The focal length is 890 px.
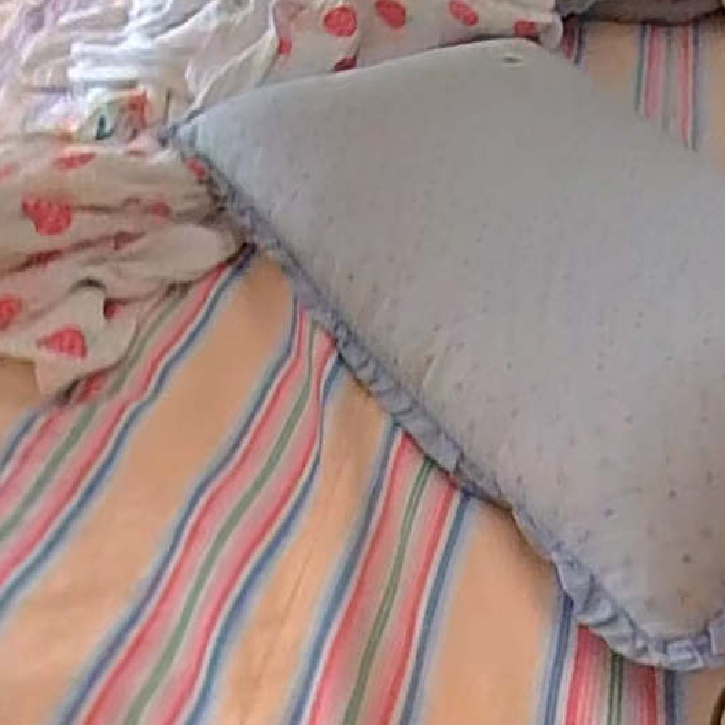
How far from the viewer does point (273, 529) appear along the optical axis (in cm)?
60.6

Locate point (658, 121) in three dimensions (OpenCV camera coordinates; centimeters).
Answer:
(34.4, -27.8, 102.5)

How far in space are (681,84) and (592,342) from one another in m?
0.679

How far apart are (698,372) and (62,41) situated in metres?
0.998

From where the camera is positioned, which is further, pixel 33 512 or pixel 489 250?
pixel 489 250

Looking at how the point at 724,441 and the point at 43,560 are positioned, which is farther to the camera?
the point at 43,560

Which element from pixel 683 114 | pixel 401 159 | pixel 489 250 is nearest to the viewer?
pixel 489 250

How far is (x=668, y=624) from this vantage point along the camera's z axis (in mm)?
473

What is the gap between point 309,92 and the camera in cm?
92.5

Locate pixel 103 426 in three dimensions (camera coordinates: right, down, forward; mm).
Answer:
(-198, 51, 706)

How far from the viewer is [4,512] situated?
2.084ft

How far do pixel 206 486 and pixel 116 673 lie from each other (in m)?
0.158

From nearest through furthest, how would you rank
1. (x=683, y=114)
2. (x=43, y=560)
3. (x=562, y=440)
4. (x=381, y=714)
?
(x=381, y=714) → (x=562, y=440) → (x=43, y=560) → (x=683, y=114)

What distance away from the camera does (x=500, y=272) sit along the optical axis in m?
0.687

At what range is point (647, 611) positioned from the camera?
480 millimetres

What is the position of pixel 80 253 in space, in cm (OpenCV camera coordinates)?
(-24.0, -9.2, 79.8)

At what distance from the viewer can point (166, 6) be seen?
1224 mm

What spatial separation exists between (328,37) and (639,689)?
2.755 ft

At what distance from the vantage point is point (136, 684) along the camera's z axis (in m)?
0.515

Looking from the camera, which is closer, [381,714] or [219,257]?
[381,714]

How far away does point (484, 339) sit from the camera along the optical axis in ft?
2.101

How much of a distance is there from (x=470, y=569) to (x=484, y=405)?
0.117m

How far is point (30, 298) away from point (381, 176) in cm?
31.2
